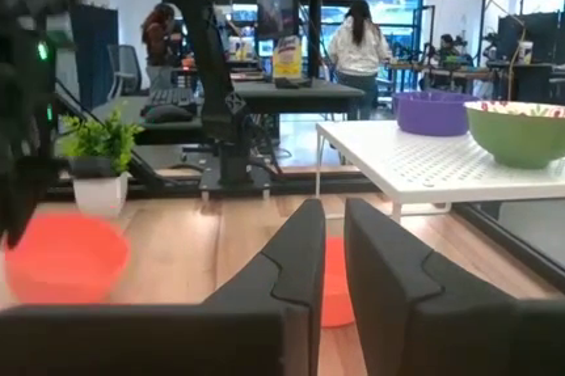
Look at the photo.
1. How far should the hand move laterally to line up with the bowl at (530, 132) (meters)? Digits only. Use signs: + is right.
0.193
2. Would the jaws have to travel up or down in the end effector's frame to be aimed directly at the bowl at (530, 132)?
down
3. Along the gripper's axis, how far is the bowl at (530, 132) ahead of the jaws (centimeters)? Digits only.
25.4
